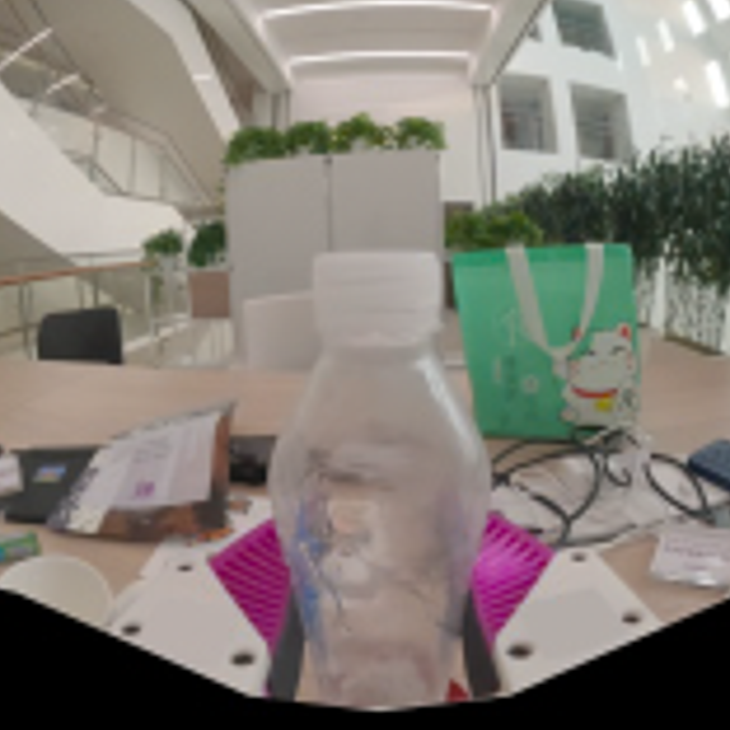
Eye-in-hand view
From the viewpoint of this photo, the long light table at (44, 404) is two feet away.
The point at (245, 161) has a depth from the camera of nine feet.
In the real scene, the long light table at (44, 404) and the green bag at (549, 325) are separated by three feet, point to point.
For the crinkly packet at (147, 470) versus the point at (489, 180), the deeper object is the point at (489, 180).
